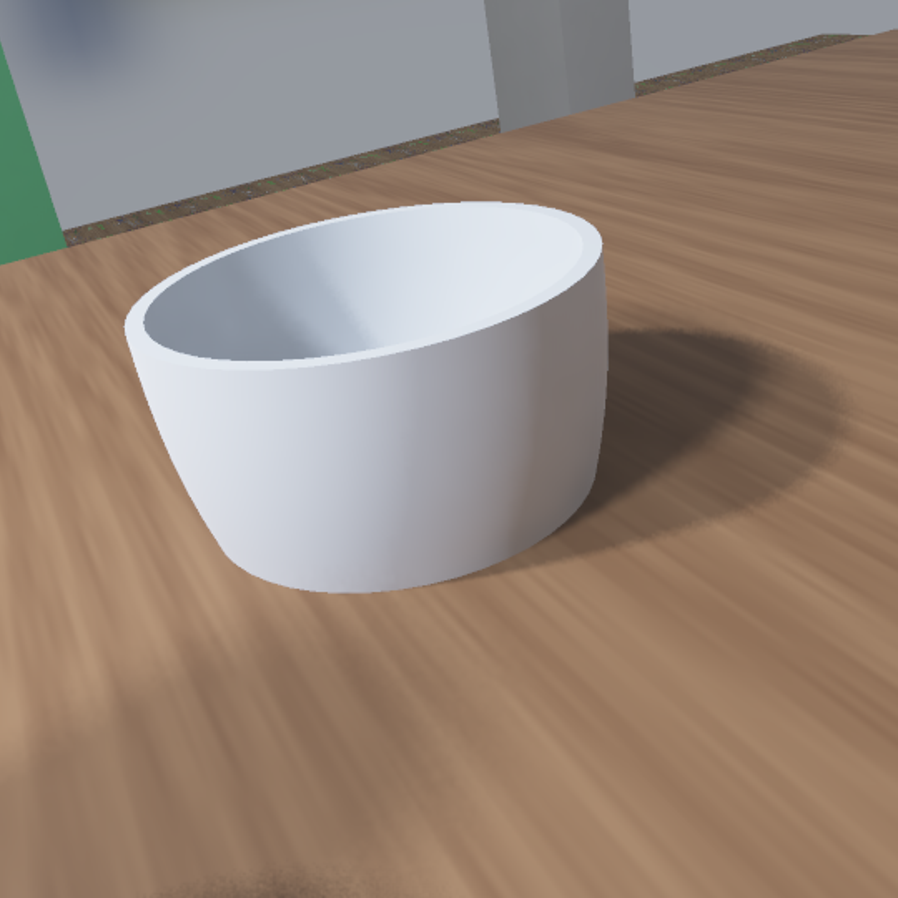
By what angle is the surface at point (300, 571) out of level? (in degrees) about 77°
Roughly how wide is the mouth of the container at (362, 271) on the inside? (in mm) about 104 millimetres
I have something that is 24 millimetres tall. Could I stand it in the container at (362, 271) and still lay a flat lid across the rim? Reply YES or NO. YES
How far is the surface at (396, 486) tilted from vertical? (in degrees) about 6°
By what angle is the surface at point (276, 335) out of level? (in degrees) about 85°
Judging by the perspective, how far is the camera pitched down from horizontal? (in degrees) about 27°
